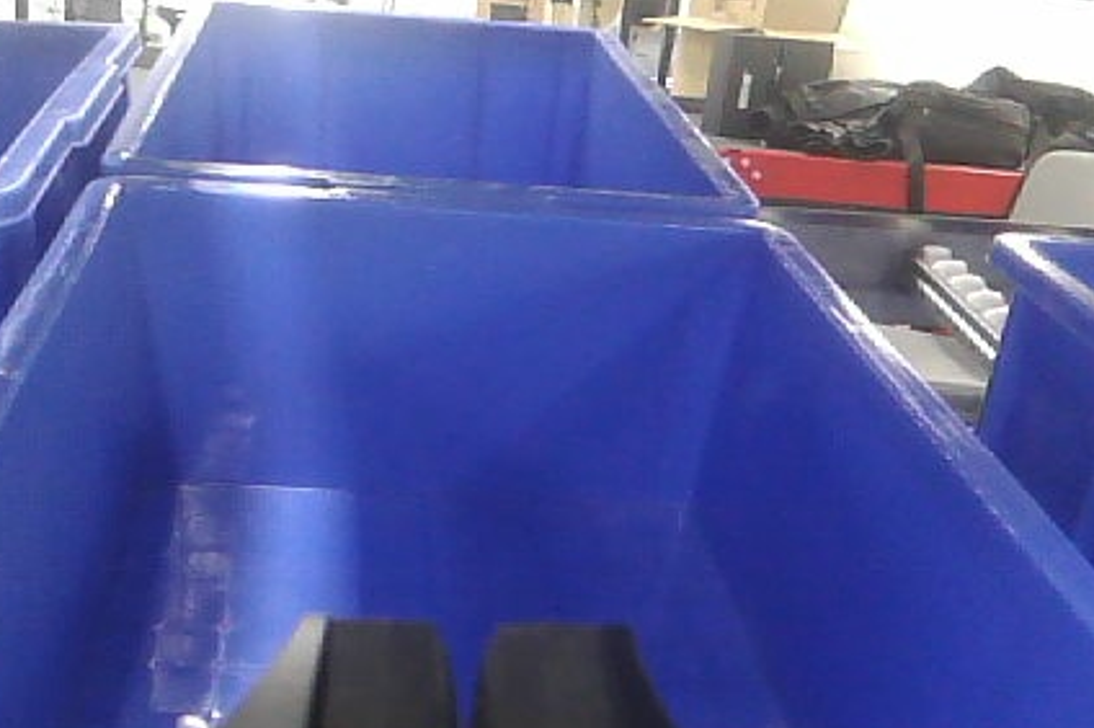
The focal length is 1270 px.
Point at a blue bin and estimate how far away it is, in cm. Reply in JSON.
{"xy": [264, 94], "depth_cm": 106.5}
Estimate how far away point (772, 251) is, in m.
0.64
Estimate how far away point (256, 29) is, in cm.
104.8
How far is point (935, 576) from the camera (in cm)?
45.0
